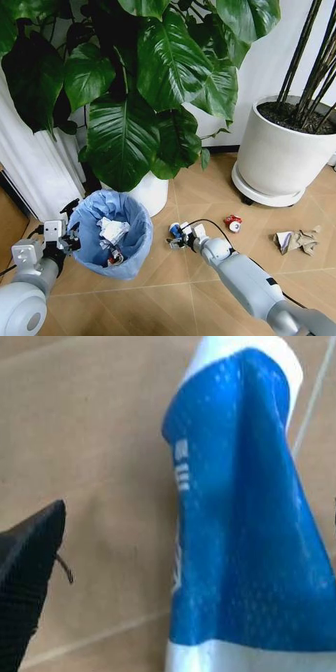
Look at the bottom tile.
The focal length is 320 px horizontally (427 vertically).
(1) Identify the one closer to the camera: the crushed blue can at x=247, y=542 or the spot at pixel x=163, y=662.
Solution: crushed blue can at x=247, y=542
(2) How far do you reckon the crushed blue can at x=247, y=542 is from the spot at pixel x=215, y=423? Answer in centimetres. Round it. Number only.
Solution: 4
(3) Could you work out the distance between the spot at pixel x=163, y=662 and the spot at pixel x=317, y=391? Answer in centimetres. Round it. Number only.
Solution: 14
